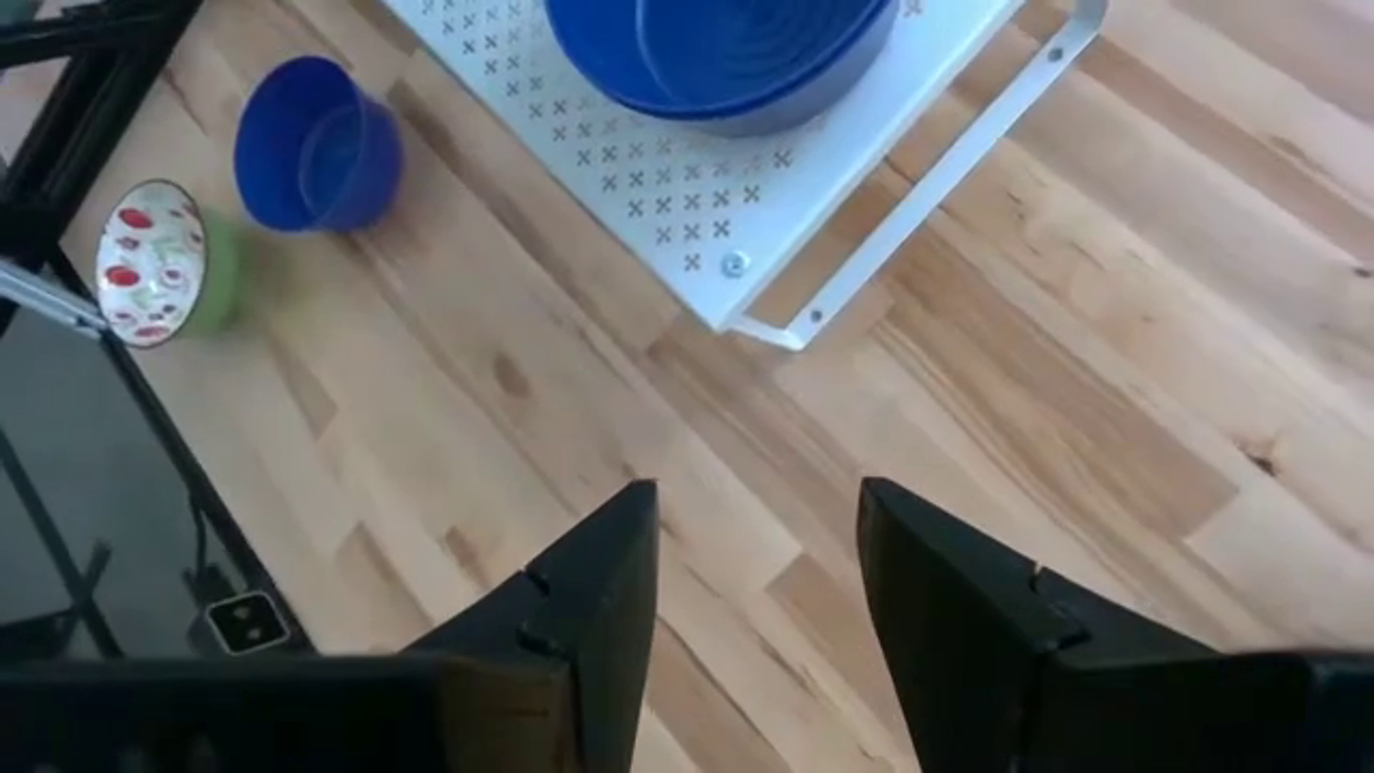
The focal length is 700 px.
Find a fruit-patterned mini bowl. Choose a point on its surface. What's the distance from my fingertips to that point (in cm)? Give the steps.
Where the fingertips would meet: pixel (768, 507), depth: about 10.9 cm
Fruit-patterned mini bowl: pixel (168, 256), depth: about 54.0 cm
Ahead = object depth - fingertip depth = 54.0 - 10.9 = 43.1 cm
Right of the fingertips: about -42.9 cm
Down from the fingertips: about -12.3 cm
Total distance = sqrt(ahead^2 + right^2 + down^2) = sqrt(43.1^2 + (-42.9)^2 + (-12.3)^2) = 62.0 cm
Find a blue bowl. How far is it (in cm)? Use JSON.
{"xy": [316, 147], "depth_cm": 50.9}
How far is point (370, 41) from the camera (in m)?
0.50
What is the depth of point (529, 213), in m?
0.45
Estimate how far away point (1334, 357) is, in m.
0.29
